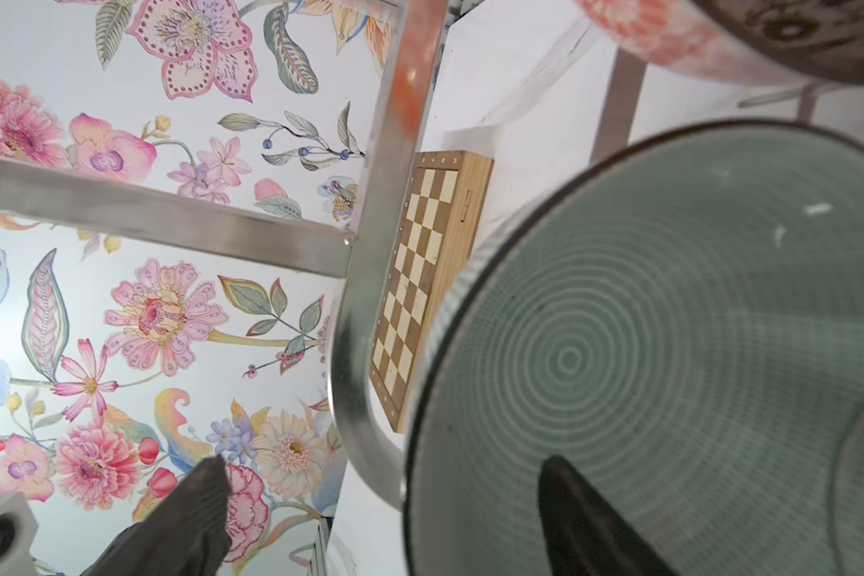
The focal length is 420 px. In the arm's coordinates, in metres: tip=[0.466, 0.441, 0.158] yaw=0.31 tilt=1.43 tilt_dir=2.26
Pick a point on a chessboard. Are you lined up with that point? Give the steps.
Chessboard: pixel (448, 185)
Going straight down, the gripper lands at: (620, 512)
Error right in the image ≈ -0.108 m
Error up in the image ≈ 0.250 m
Image right, in the arm's axes = (cos(yaw), sin(yaw)) = (cos(0.31), sin(0.31)) = (0.952, 0.305)
Image up, in the arm's axes = (-sin(yaw), cos(yaw)) = (-0.305, 0.952)
Move = error right × image right + error up × image up = -0.108 × (0.952, 0.305) + 0.250 × (-0.305, 0.952) = (-0.179, 0.205) m
New position = tip + move = (0.466, 0.441) + (-0.179, 0.205) = (0.287, 0.646) m
Length of the move = √((-0.179)² + 0.205²) = 0.272 m
Lined up (within 0.02 m)? 0.272 ≥ 0.02, so no
